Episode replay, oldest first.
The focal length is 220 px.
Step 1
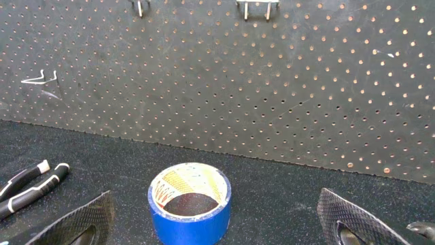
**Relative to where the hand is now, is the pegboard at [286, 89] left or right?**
right

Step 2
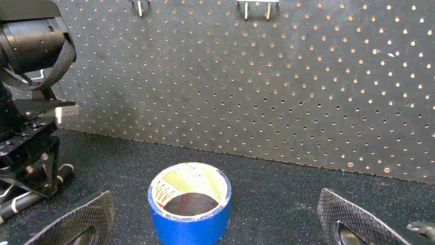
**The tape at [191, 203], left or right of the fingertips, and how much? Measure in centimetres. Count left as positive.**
3.6

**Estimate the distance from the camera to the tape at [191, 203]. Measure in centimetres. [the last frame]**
29.2

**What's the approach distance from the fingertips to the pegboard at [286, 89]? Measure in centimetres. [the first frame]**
23.4

